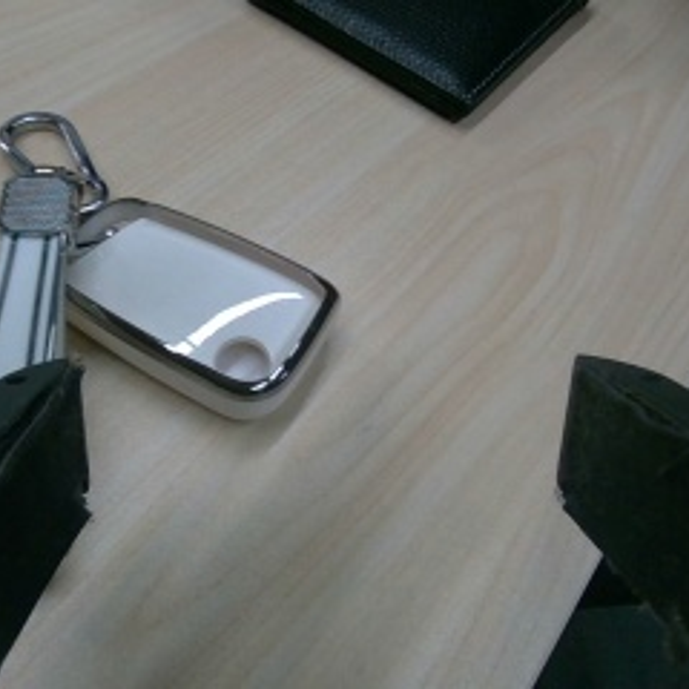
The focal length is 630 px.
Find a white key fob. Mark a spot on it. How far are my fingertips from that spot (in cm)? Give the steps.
Where the fingertips would meet: pixel (328, 386), depth ≈ 11.4 cm
White key fob: pixel (211, 311), depth ≈ 14.5 cm
Forward = object depth - fingertip depth = 14.5 - 11.4 = 3.1 cm
Right of the fingertips ≈ -2.5 cm
Down from the fingertips ≈ -1.5 cm
Total distance = √(forward² + right² + down²) = √(3.1² + (-2.5)² + (-1.5)²) = 4.3 cm
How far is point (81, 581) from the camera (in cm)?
12.4
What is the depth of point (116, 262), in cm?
15.0
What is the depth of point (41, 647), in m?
0.117
